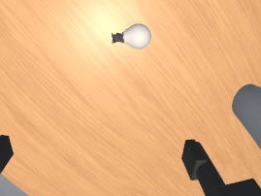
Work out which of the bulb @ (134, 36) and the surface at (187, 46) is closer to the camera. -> The bulb @ (134, 36).
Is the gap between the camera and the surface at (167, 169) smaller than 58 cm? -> Yes
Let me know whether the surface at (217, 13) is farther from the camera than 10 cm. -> Yes
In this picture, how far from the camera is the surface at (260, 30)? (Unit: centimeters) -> About 22.1 cm.
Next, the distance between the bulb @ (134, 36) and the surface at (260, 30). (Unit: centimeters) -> approx 17.4 cm
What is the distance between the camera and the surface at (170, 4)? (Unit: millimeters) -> Around 201 mm.
